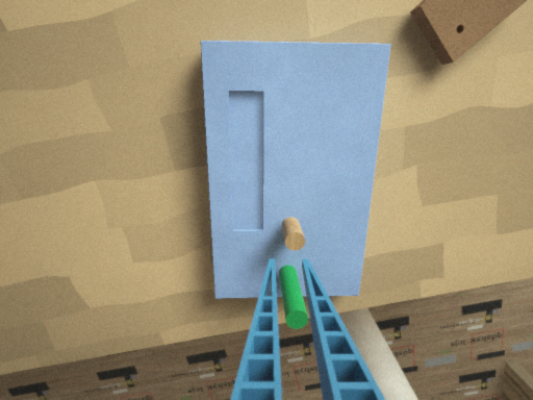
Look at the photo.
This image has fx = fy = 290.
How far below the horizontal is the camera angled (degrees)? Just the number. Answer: 71
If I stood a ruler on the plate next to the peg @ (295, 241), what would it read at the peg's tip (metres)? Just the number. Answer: 0.03
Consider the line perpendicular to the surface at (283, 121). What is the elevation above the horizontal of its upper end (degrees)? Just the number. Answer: 90
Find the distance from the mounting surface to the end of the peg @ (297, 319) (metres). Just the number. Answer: 0.06
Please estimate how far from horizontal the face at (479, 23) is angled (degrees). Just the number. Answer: 0
